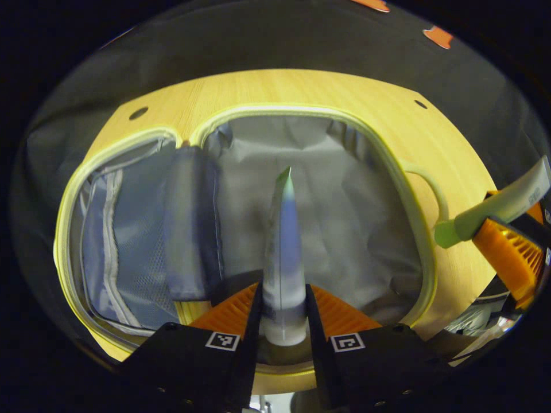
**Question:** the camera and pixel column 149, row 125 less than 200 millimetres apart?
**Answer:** No

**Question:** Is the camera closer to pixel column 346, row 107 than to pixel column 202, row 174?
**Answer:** No

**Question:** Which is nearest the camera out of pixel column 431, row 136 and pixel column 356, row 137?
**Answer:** Pixel column 356, row 137

